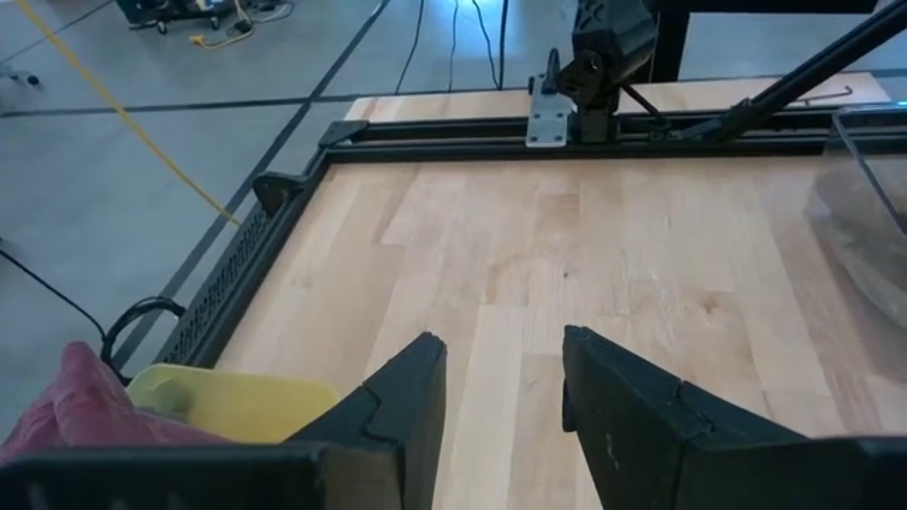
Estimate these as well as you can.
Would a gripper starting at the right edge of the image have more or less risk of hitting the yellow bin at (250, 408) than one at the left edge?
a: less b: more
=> a
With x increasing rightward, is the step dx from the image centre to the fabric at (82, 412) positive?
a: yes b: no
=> b
